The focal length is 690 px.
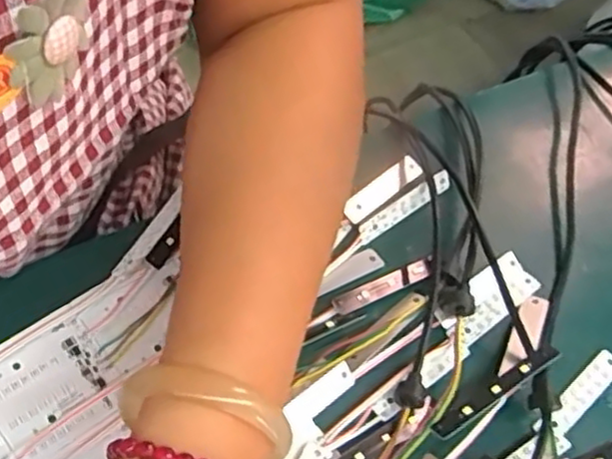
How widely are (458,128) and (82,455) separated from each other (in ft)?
0.883

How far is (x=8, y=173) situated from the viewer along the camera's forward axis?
222 millimetres

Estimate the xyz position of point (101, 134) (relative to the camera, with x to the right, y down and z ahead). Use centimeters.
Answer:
(-8.2, -3.8, 27.0)

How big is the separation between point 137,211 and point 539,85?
0.839 feet

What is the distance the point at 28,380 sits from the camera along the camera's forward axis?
0.940ft

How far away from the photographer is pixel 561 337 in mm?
355

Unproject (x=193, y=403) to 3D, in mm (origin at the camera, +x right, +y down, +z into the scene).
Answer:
(-35, 54, 207)

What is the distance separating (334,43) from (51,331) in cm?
17.8

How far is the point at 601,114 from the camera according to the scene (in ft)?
1.470

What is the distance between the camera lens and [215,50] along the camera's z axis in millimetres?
319

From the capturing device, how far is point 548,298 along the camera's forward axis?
1.195ft

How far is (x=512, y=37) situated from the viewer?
168.7 cm

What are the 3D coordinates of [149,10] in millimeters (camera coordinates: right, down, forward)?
(-60, -83, 265)

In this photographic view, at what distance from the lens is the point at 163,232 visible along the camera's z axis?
323 mm

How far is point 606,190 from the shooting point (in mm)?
414

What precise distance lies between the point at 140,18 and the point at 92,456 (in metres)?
0.178
